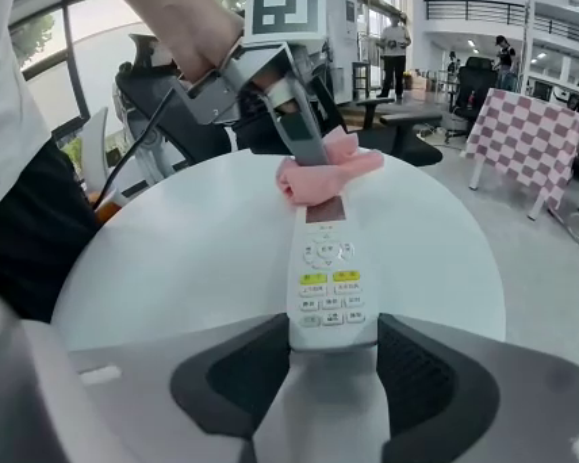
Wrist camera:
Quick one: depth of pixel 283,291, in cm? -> approx. 15.2 cm
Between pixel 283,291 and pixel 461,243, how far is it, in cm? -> approx. 15.7 cm
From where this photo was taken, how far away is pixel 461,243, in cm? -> approx. 13.8 cm
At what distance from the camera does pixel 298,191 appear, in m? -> approx. 0.185 m
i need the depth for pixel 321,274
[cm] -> approx. 11.6 cm
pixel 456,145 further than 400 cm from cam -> no
